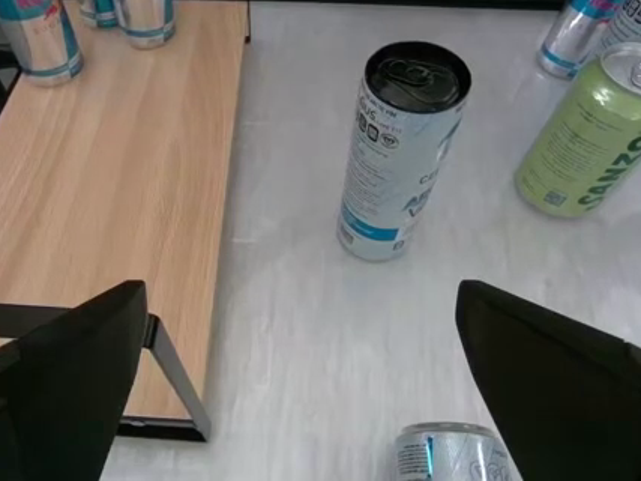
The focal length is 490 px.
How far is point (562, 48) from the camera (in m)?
0.47
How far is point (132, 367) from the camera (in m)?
0.10
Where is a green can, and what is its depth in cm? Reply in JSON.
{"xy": [626, 102], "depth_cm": 29.5}
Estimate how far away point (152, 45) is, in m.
0.44
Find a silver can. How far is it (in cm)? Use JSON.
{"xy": [449, 451], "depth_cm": 24.0}
